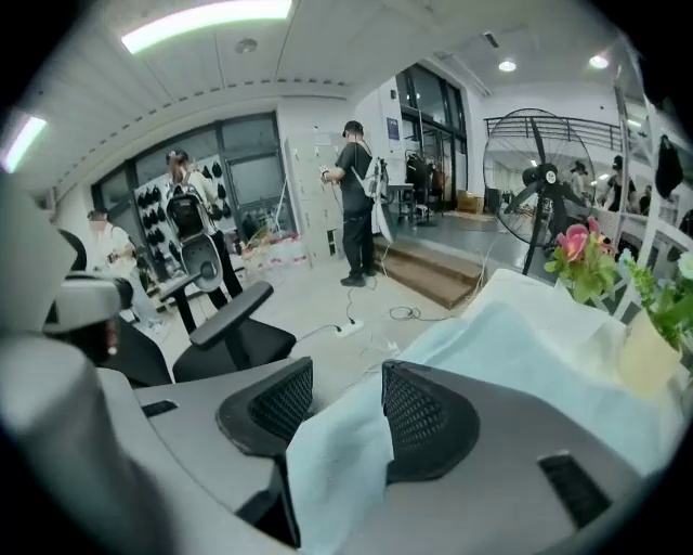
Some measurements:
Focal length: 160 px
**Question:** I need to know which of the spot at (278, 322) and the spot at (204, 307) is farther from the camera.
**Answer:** the spot at (204, 307)

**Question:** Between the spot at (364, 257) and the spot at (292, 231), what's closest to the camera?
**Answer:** the spot at (364, 257)

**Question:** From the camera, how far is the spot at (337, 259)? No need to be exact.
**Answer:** about 251 cm

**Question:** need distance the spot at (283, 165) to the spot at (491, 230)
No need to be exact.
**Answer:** about 370 cm

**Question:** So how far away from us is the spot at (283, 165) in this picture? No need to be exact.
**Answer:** about 222 cm

